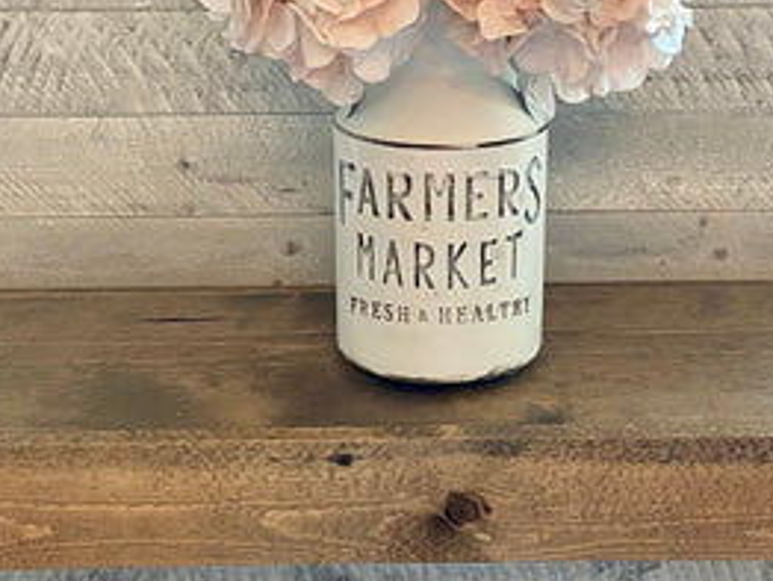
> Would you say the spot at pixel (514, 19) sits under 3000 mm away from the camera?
yes
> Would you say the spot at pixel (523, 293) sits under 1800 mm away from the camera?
yes
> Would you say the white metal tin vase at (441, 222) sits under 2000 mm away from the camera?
yes
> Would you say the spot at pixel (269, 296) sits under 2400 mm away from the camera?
yes
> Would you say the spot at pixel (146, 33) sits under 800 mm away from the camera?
no
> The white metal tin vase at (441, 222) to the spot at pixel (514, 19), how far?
Around 5.2 in, point to point.
